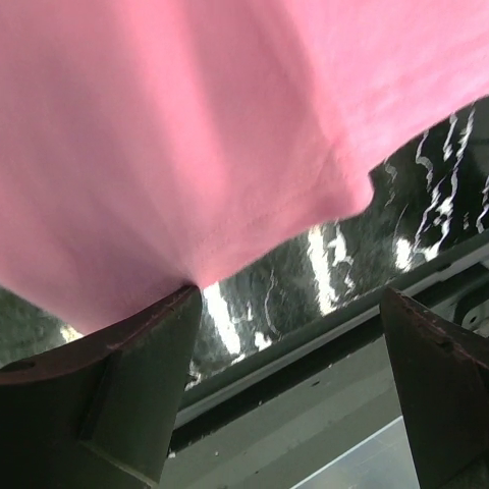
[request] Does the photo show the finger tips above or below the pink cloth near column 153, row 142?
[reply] below
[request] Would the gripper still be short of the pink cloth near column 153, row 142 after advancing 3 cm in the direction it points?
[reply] no
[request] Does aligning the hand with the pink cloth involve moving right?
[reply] no
